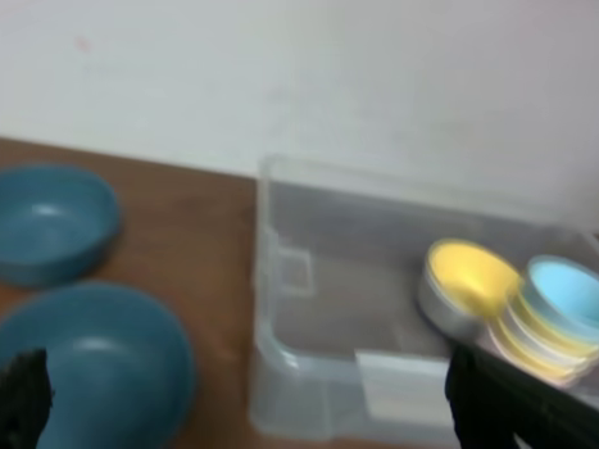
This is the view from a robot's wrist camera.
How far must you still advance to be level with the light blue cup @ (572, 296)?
Roughly 23 centimeters.

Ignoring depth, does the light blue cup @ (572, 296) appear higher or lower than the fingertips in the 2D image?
Higher.

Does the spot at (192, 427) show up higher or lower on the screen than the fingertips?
Lower.

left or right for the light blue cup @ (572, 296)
Right.

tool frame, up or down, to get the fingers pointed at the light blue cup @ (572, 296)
Down.

